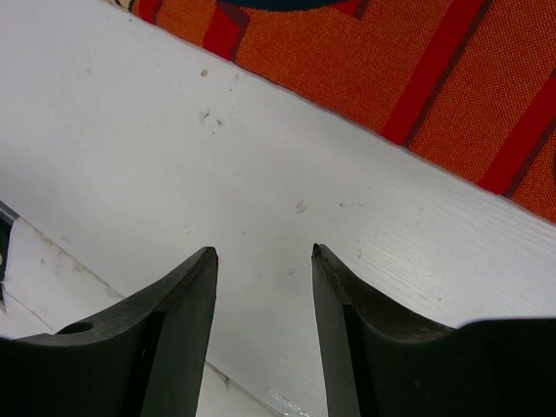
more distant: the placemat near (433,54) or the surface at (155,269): The surface at (155,269).
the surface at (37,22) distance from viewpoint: 30.0 cm.
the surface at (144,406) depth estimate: 6.6 cm.
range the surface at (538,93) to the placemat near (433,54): 5.0 cm.
